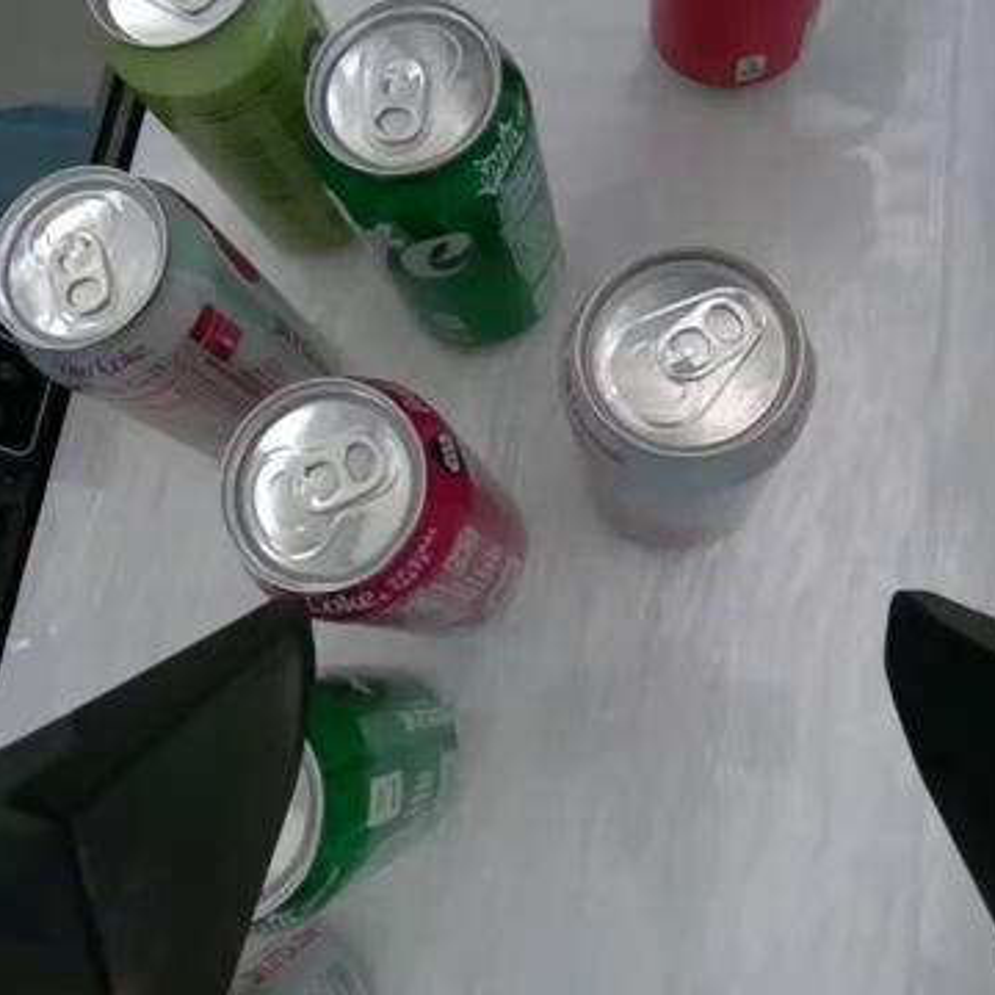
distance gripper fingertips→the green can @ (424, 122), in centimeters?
approx. 18.2 cm

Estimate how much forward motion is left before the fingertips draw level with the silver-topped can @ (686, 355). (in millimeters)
approx. 121 mm

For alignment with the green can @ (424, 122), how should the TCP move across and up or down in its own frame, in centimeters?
3.7 cm left / 6.6 cm up

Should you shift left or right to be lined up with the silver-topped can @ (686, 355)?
right

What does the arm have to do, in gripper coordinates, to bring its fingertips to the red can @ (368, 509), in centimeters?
4.9 cm left / 2.5 cm down / 11.1 cm forward

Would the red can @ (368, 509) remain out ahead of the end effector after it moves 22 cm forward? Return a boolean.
false

